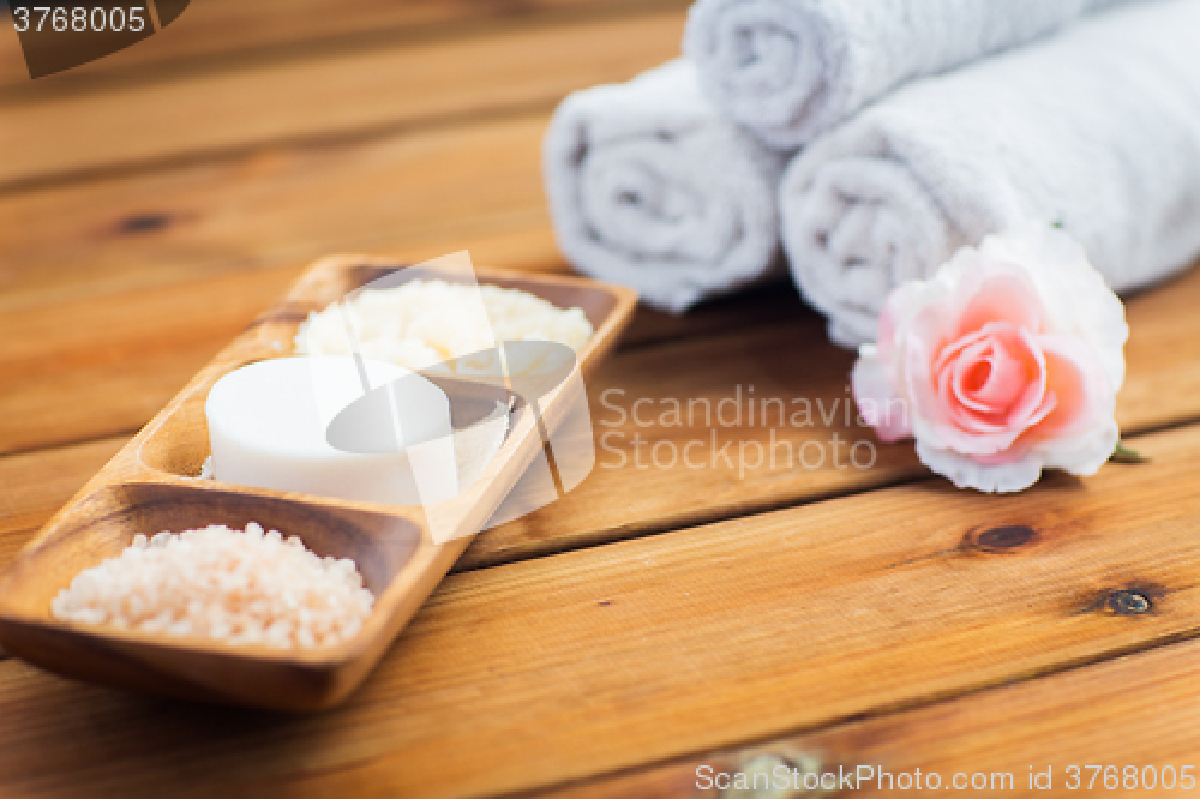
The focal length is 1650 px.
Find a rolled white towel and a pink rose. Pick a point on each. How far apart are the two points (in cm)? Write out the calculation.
Rolled white towel: at (661, 190), depth ~ 59.6 cm
Pink rose: at (999, 363), depth ~ 47.1 cm
Gap in the image plane ~ 11.3 cm
Depth gap = 59.6 - 47.1 = 12.5 cm
Straight-line distance = sqrt(gap in the image plane**2 + depth gap**2) = sqrt(11.3**2 + 12.5**2) = 16.9 cm
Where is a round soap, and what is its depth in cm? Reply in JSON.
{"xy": [298, 430], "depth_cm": 44.8}
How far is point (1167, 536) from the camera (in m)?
0.47
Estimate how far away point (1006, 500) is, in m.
0.48
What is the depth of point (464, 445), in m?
0.47
